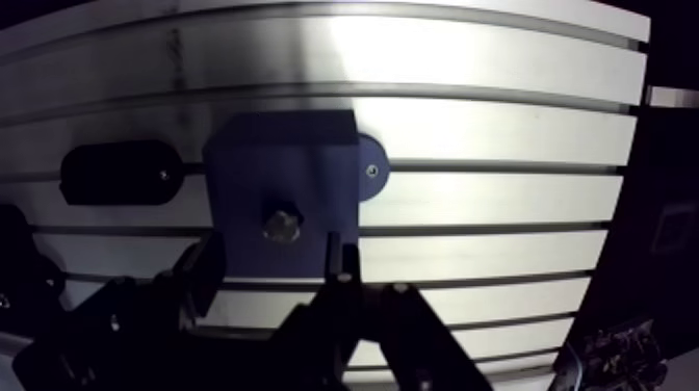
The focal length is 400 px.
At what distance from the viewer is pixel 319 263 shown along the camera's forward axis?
0.682 feet

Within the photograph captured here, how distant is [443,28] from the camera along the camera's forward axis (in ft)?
0.713

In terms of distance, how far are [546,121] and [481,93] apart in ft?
0.170

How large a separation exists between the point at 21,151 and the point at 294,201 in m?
0.248

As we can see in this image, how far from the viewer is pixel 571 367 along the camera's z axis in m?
0.364

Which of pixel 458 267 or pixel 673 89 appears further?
pixel 673 89

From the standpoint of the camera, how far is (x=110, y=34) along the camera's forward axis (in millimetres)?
214

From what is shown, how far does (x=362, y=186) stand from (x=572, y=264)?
20.2cm

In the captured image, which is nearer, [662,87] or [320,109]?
[320,109]

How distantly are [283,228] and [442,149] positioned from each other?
0.125m

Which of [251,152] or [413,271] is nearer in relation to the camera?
[251,152]

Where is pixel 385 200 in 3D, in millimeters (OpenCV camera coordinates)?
(27, -4, 270)

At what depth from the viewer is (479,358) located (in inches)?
13.95

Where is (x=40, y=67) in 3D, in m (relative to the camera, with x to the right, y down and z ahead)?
(-0.222, -0.101, 0.213)

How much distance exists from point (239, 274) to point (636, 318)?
7.251ft

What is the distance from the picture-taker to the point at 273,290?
30.7cm

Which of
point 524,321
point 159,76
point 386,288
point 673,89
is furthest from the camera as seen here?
point 673,89

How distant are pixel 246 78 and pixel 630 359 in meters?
2.184

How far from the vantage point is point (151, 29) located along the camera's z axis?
0.212 metres

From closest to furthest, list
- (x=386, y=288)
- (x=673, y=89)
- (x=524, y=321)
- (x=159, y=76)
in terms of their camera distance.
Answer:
(x=386, y=288)
(x=159, y=76)
(x=524, y=321)
(x=673, y=89)

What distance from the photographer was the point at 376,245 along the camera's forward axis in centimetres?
28.7

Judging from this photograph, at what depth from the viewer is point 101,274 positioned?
29.7 centimetres

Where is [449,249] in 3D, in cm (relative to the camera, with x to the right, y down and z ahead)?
(7.8, 3.2, 29.0)
